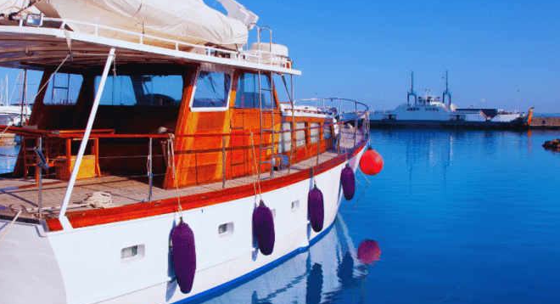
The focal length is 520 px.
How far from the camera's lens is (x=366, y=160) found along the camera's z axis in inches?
576

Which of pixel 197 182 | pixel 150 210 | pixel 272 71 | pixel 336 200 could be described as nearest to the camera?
pixel 150 210

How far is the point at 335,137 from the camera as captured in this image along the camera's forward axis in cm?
1734

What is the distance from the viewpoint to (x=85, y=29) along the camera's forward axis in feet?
21.3

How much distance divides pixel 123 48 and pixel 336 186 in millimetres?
7724

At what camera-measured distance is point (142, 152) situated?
29.1 feet

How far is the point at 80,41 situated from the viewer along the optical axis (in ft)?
19.6

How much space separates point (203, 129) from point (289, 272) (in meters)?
3.48

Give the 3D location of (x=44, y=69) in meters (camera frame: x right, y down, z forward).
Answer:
(-4.15, -1.46, 8.99)

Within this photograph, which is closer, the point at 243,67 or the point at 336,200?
the point at 243,67

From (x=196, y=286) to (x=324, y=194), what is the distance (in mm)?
4984

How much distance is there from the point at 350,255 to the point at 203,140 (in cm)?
487

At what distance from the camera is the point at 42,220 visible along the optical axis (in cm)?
539

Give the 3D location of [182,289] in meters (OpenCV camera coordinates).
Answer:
(-1.32, 1.85, 6.91)

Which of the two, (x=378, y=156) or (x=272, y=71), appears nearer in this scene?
(x=272, y=71)

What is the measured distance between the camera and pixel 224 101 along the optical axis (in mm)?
9004

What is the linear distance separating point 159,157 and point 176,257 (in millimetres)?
2359

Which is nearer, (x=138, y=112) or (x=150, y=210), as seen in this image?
(x=150, y=210)

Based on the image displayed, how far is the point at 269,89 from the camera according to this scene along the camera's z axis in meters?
10.5

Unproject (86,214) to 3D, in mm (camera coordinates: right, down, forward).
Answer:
(-2201, 707, 5781)

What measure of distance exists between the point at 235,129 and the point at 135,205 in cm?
329

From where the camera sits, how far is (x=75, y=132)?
22.8 ft

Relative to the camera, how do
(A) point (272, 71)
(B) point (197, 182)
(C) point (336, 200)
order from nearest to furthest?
(B) point (197, 182) → (A) point (272, 71) → (C) point (336, 200)
